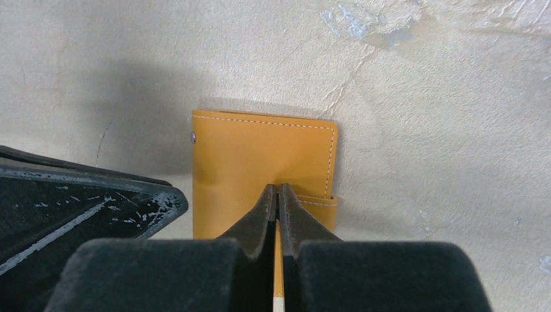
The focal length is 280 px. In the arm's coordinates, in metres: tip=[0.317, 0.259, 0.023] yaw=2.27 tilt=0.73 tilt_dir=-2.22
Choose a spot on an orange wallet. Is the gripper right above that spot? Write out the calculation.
Orange wallet: pixel (257, 149)
Spot straight below the gripper: (283, 181)
Offset right in the image ≈ -0.013 m
Offset up in the image ≈ 0.020 m
Image right, in the arm's axes = (cos(yaw), sin(yaw)) = (cos(2.27), sin(2.27)) = (-0.644, 0.765)
Image up, in the arm's axes = (-sin(yaw), cos(yaw)) = (-0.765, -0.644)
Move = offset right × image right + offset up × image up = -0.013 × (-0.644, 0.765) + 0.020 × (-0.765, -0.644) = (-0.007, -0.023) m
Target = tip + move = (0.317, 0.259) + (-0.007, -0.023) = (0.310, 0.236) m
Distance to move = √((-0.007)² + (-0.023)²) = 0.024 m
Lined up (within 0.02 m)? 0.024 ≥ 0.02, so no
